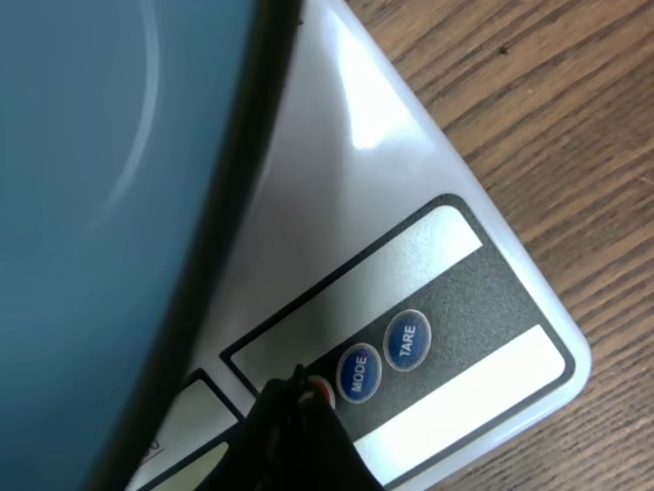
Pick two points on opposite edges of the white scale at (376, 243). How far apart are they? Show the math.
Physical size ≈ 9.1 cm
Edge pixels: (235, 245), (587, 374)
Size in the image = sqrt((587 - 235)^2 + (374 - 245)^2) = 375 px
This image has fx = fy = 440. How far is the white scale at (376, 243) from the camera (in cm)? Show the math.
Depth = focal length * physical size / size in the image = 440 * 9.1 / 375 = 10.7 cm
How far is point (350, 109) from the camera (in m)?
0.098
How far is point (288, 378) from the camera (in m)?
0.110
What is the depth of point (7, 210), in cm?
11.0
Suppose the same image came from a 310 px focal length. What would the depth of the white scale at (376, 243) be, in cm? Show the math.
Depth = focal length * physical size / size in the image = 310 * 9.1 / 375 = 7.5 cm
